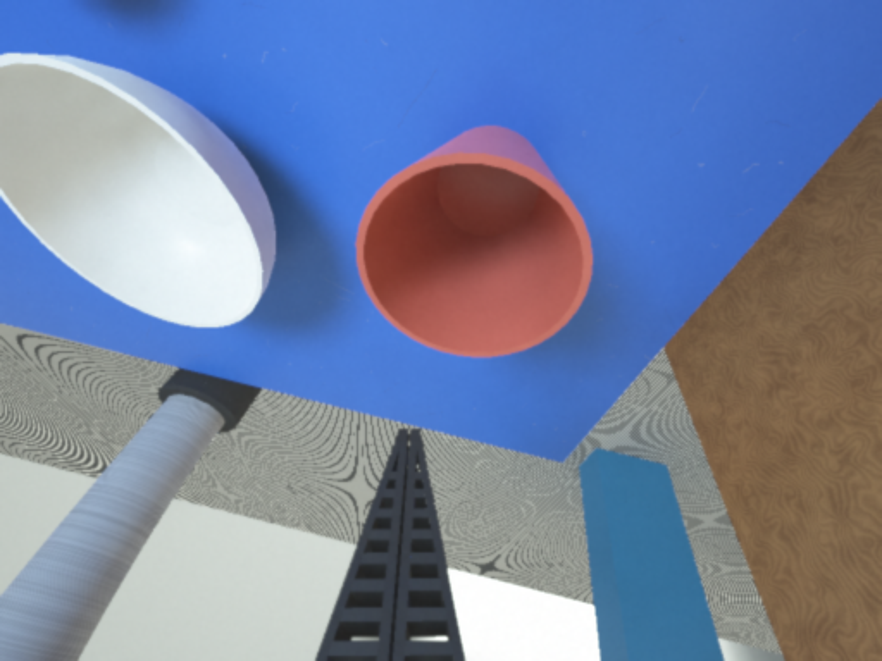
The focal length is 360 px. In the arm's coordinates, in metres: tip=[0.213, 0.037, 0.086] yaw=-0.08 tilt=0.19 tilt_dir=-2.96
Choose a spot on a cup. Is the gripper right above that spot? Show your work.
Cup: pixel (476, 247)
Going straight down, the gripper lands at: (444, 307)
Gap right in the picture ~ 0.010 m
Gap up in the picture ~ 0.006 m
Picture right, in the arm's axes = (cos(yaw), sin(yaw)) = (cos(-0.08), sin(-0.08)) = (0.997, -0.080)
Picture up, in the arm's axes = (-sin(yaw), cos(yaw)) = (0.080, 0.997)
Move = gap right * picture right + gap up * picture up = 0.010 * (0.997, -0.080) + 0.006 * (0.080, 0.997) = (0.010, 0.005) m
Goal = tip + move = (0.213, 0.037) + (0.010, 0.005) = (0.223, 0.042) m
Length of the move = sqrt(0.010**2 + 0.005**2) = 0.011 m
Lined up (within 0.02 m)? 0.011 < 0.02, so yes
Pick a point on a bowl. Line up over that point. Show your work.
Bowl: pixel (133, 190)
Going straight down, the gripper lands at: (444, 307)
Gap right in the picture ~ -0.213 m
Gap up in the picture ~ 0.021 m
Picture right, in the arm's axes = (cos(yaw), sin(yaw)) = (cos(-0.08), sin(-0.08)) = (0.997, -0.080)
Picture up, in the arm's axes = (-sin(yaw), cos(yaw)) = (0.080, 0.997)
Move = gap right * picture right + gap up * picture up = -0.213 * (0.997, -0.080) + 0.021 * (0.080, 0.997) = (-0.211, 0.038) m
Goal = tip + move = (0.213, 0.037) + (-0.211, 0.038) = (0.002, 0.075) m
Length of the move = sqrt((-0.211)**2 + 0.038**2) = 0.214 m
Already lined up (within 0.02 m)? 0.214 >= 0.02, so no
